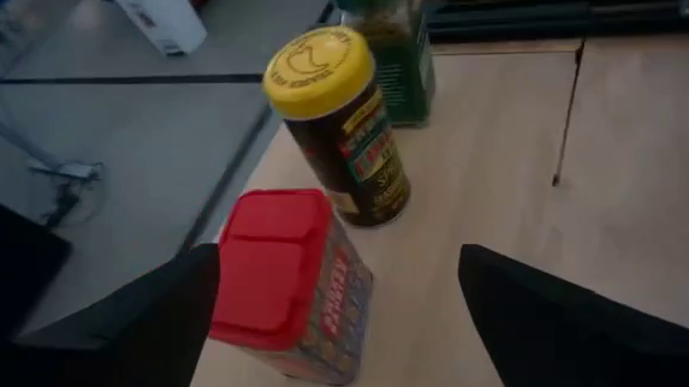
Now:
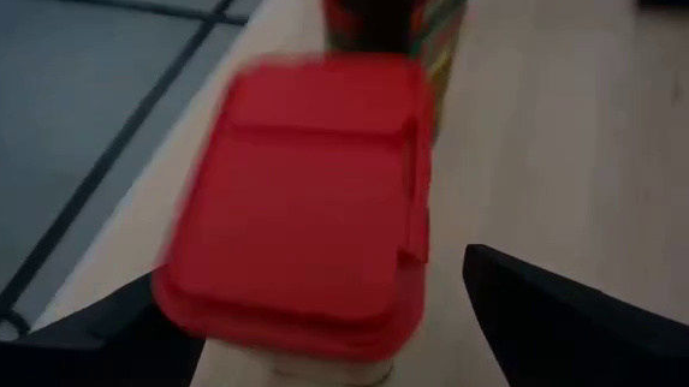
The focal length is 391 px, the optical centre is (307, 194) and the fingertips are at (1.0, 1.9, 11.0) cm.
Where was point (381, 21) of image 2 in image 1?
[329, 149]
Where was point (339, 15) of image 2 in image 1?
[307, 153]
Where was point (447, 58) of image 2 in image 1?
[391, 152]
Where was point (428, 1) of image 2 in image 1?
[348, 144]
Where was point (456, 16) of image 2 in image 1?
[383, 131]
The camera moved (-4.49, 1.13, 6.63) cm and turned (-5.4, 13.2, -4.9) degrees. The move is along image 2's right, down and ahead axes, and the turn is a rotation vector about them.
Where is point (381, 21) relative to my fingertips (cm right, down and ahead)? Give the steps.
In image 1: (329, 149)
Lens distortion: small
With the camera's turn undone = (329, 149) rotated by (5.4, -13.2, 4.9) degrees = (243, 108)
Shift in x = 243 - 381 = -138 px
Pixels from centre = 243 - 307 = -64 px
Depth = (focal length * move right - pixels from centre * move ahead) / shift = (391 * (-4.49) - (-64) * 6.63) / (-138) = (-1755.59 - (-424.32)) / (-138) = -1331.27 / (-138) = 9.6 cm
Right of the camera = (x - centre x) * depth / focal length = (381 - 307) * 9.6 / 391 = 1.8 cm
Down from the camera = (y - centre y) * depth / focal length = (21 - 194) * 9.6 / 391 = -4.2 cm
From the fingertips = (right, down, depth) - fingertips = (1.8, -4.2, 9.6) - (1.0, 1.9, 11.0) = (0.8, -6.1, -1.4) cm
Between the fingers? no
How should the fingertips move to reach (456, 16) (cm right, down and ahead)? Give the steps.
In image 1: (383, 131)
Lens distortion: small
With the camera's turn undone = (383, 131) rotated by (5.4, -13.2, 4.9) degrees = (299, 97)
Shift in x = 299 - 456 = -157 px
Pixels from centre = 299 - 307 = -8 px
Depth = (focal length * move right - pixels from centre * move ahead) / shift = (391 * (-4.49) - (-8) * 6.63) / (-157) = (-1755.59 - (-53.04)) / (-157) = -1702.55 / (-157) = 10.8 cm
Right of the camera = (x - centre x) * depth / focal length = (456 - 307) * 10.8 / 391 = 4.1 cm
Down from the camera = (y - centre y) * depth / focal length = (16 - 194) * 10.8 / 391 = -4.9 cm
From the fingertips = (right, down, depth) - fingertips = (4.1, -4.9, 10.8) - (1.0, 1.9, 11.0) = (3.1, -6.8, -0.2) cm
Between the fingers? no
